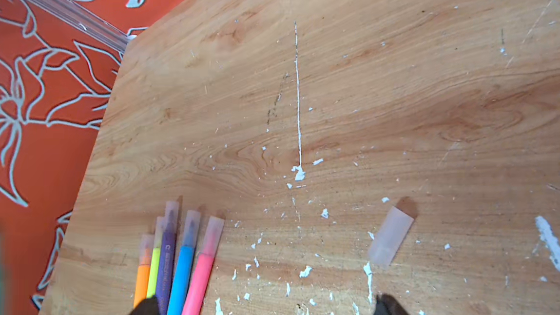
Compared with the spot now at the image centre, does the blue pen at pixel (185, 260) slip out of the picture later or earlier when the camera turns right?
earlier
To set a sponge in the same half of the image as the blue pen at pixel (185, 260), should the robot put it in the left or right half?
left
